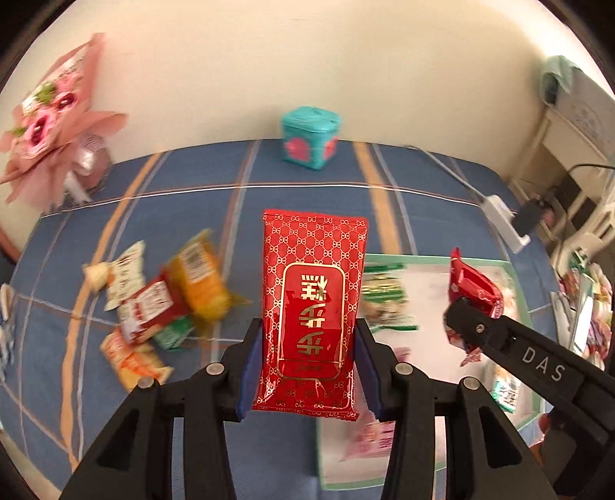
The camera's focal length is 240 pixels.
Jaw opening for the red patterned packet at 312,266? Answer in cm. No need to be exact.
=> 5 cm
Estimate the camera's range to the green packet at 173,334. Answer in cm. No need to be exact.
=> 19 cm
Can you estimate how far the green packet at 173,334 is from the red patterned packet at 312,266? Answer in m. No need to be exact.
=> 0.16 m
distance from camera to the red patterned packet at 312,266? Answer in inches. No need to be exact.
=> 5 in
